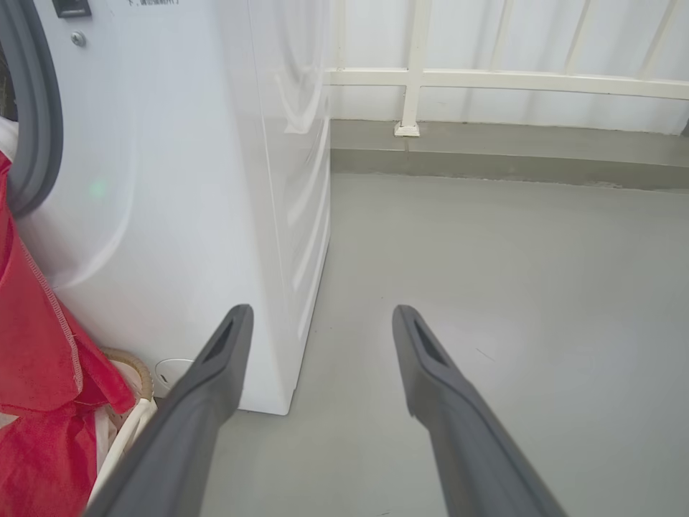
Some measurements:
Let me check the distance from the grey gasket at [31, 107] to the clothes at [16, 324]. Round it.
Approximately 19 centimetres.
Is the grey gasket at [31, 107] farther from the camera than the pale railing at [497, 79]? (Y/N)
N.
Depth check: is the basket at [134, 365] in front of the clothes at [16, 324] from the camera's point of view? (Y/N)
N.
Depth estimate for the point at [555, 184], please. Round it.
About 90 centimetres.
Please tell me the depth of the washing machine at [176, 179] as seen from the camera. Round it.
Looks like 23 centimetres.
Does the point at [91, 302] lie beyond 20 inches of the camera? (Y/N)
N.
